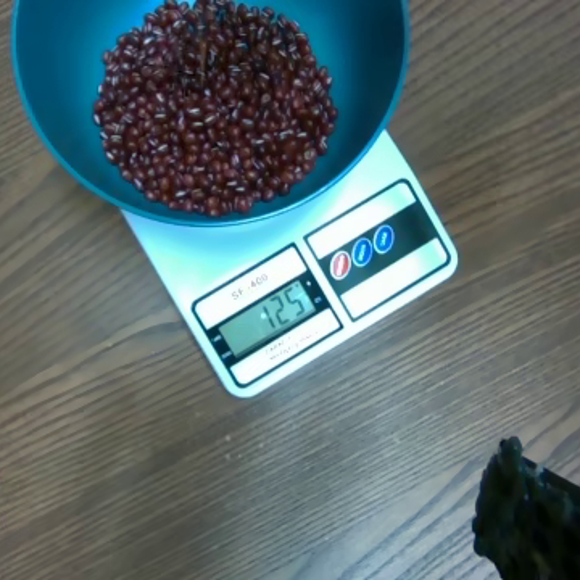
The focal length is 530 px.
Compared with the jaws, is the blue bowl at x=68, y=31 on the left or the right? left
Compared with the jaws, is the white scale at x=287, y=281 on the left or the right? right
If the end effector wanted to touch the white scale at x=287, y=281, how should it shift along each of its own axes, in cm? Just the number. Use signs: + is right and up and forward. (2.6, -5.1, 19.4)
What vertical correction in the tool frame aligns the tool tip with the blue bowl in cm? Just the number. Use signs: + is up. 7.4
